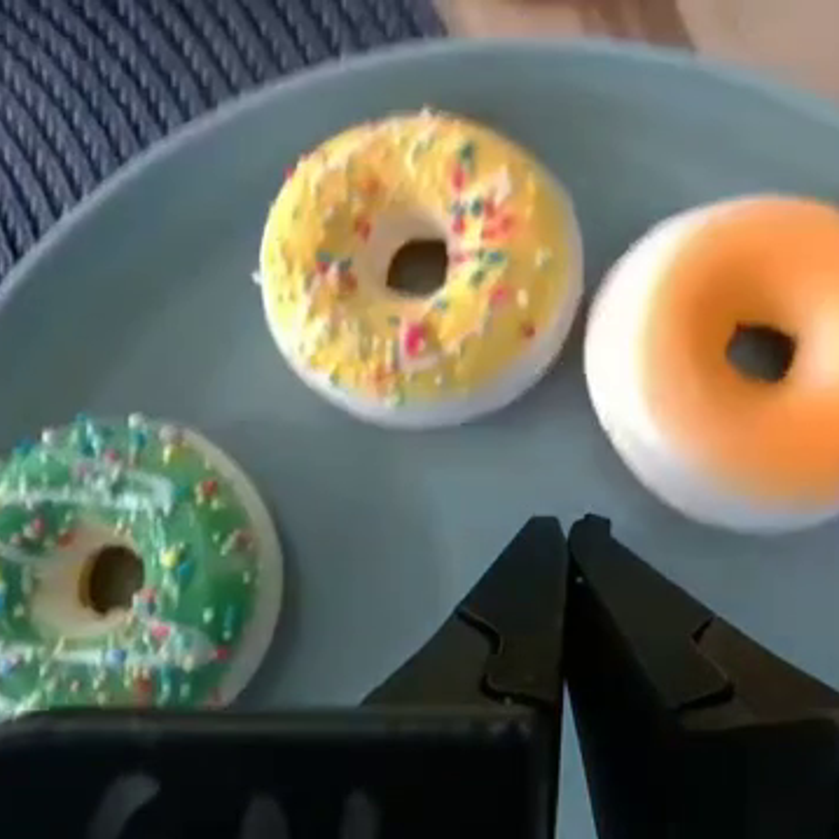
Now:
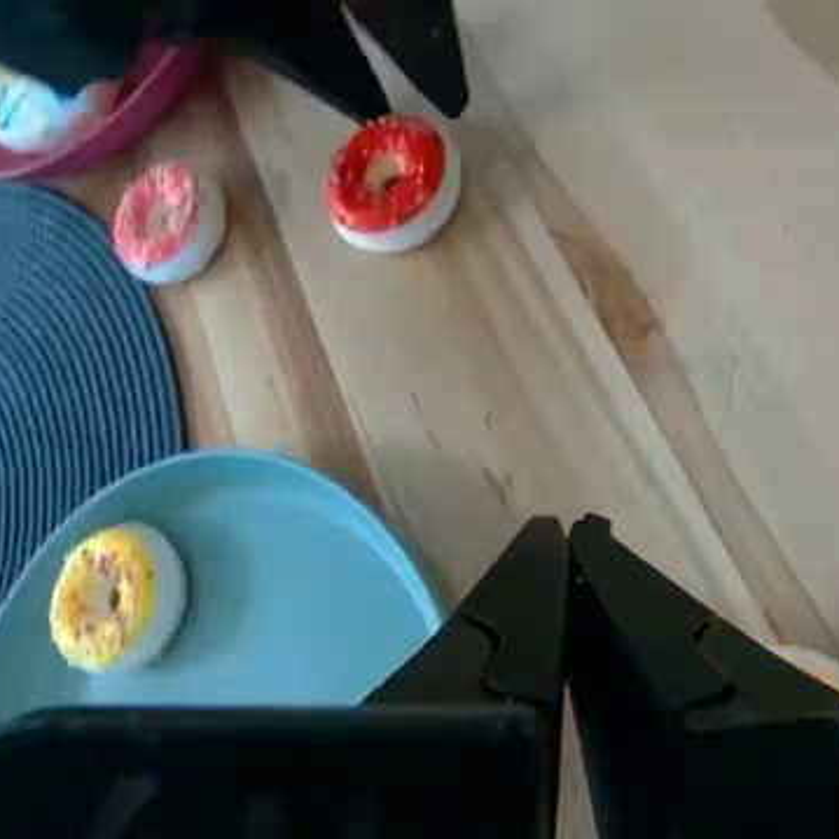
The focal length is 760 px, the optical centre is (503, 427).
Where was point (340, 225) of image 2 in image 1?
out of view
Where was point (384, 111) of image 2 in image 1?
out of view
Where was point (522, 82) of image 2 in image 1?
out of view
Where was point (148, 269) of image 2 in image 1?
out of view
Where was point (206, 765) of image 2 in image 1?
on the gripper
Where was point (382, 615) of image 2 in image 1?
out of view
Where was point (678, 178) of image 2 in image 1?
out of view
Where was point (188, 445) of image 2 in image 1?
hidden
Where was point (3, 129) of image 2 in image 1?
out of view
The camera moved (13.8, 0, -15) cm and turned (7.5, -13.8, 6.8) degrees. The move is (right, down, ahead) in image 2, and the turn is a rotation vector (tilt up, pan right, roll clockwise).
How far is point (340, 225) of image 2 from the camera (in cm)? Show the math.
Match in image 1: out of view, so can't triangulate
Depth by eye ≈ 26.3 cm
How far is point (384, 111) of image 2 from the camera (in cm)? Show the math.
Match in image 1: out of view, so can't triangulate
Depth by eye ≈ 28.2 cm
